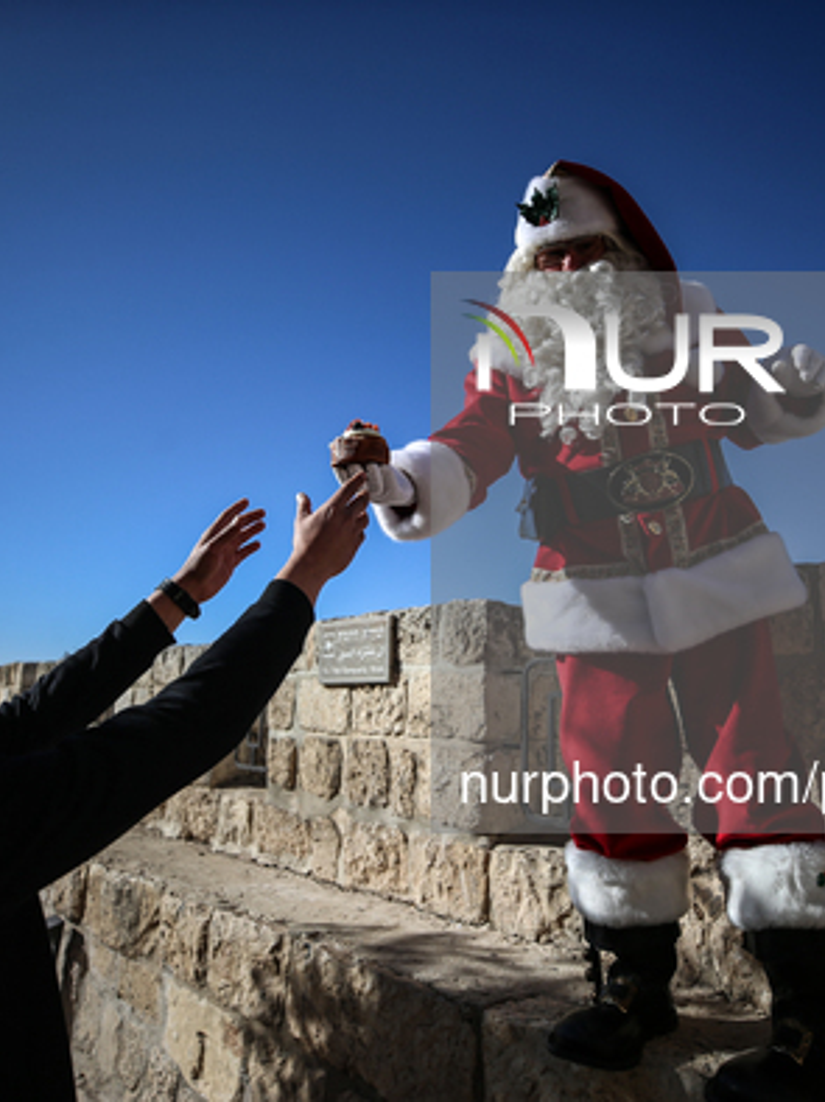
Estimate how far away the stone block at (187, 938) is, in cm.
330.4
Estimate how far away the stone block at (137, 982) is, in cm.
365.1
